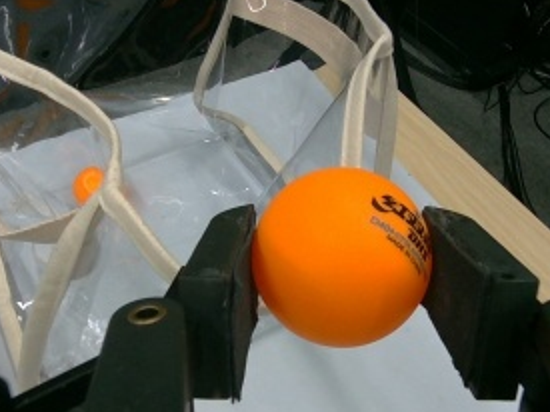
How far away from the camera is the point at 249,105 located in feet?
1.559

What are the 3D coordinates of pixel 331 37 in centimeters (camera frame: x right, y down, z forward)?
(4.0, -12.0, 30.9)

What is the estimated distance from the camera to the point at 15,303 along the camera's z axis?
322 millimetres

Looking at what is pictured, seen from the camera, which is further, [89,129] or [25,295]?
[89,129]

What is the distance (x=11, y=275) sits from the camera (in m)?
0.338

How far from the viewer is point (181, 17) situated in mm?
336

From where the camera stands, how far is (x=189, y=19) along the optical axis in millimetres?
342

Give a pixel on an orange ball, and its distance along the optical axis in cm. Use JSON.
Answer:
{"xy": [341, 257], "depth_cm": 7.9}

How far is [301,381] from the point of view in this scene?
0.304m

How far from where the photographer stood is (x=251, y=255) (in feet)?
0.298

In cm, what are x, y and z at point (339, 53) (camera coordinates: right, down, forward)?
(4.5, -10.7, 30.5)

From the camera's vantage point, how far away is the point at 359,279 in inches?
3.11

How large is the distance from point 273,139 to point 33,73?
267 mm

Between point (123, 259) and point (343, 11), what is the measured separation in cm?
24.9

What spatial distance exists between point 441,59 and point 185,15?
1.460 m

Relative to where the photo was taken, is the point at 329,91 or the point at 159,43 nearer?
the point at 159,43

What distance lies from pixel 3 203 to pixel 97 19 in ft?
0.592

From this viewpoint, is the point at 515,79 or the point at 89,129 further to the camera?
the point at 515,79
